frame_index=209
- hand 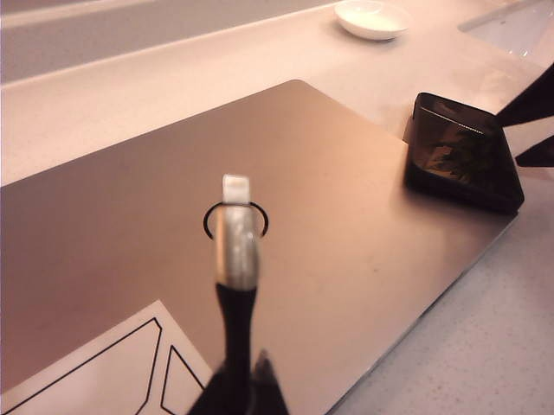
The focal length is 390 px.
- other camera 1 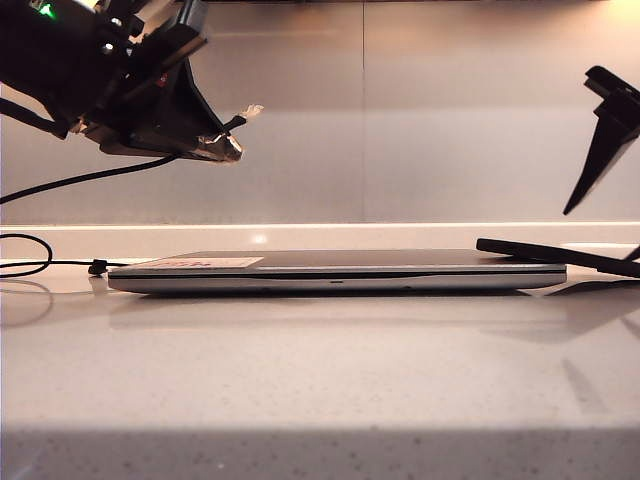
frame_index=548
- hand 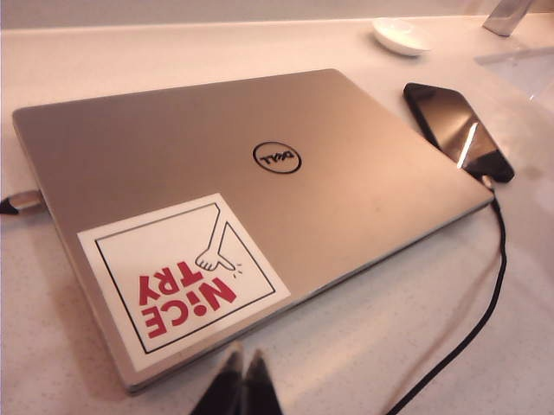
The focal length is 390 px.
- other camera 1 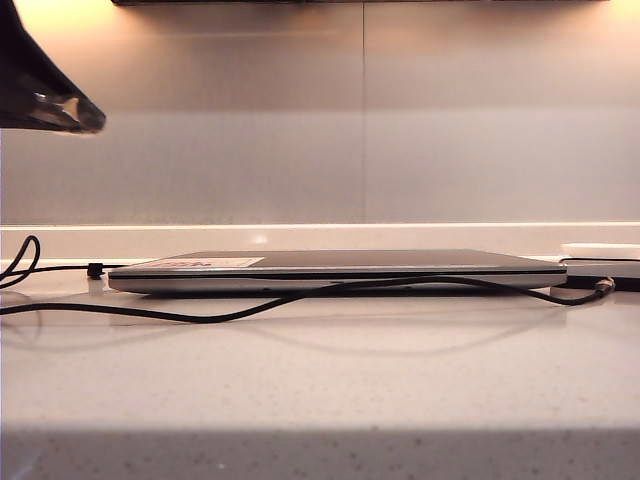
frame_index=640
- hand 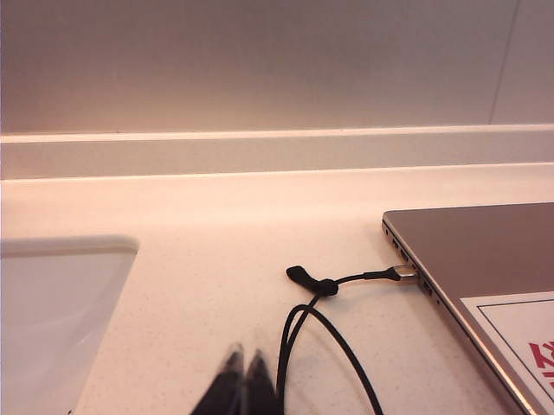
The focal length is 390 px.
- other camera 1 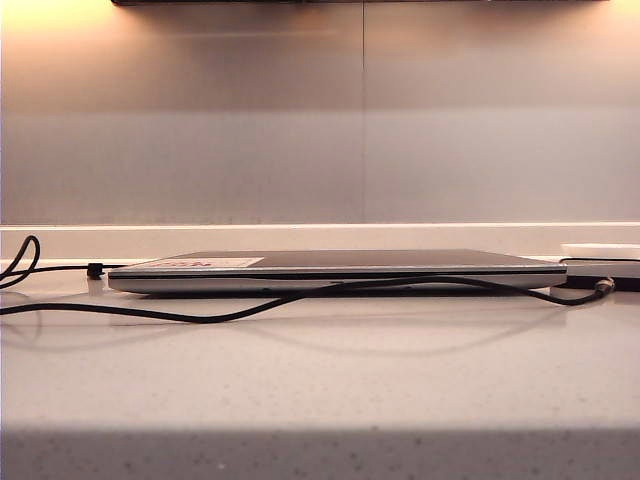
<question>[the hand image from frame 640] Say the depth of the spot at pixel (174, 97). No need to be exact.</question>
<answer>48cm.</answer>
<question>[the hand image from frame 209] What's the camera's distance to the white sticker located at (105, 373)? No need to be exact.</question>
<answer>18cm.</answer>
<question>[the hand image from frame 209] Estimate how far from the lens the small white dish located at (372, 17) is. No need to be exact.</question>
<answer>55cm.</answer>
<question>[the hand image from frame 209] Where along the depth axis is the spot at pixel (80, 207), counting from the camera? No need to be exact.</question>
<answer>24cm.</answer>
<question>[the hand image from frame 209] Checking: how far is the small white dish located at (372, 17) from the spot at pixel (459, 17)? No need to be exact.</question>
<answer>15cm.</answer>
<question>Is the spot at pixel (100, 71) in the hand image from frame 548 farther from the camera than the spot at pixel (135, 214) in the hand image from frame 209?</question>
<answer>Yes.</answer>
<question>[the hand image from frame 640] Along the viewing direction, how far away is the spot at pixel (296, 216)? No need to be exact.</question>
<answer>41cm.</answer>
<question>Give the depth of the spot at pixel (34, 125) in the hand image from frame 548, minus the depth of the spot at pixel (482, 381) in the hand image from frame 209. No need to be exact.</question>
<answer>7cm.</answer>
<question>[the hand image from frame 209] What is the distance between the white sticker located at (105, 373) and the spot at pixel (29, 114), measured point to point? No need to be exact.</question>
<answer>26cm.</answer>
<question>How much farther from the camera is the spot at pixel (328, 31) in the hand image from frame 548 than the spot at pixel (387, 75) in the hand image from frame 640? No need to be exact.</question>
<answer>9cm.</answer>
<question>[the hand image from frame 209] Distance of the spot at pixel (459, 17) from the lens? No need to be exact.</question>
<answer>60cm.</answer>
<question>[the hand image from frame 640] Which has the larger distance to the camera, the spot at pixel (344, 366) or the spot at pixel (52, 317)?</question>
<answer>The spot at pixel (52, 317).</answer>
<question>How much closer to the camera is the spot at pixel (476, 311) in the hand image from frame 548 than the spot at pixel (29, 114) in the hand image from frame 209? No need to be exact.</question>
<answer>6cm.</answer>
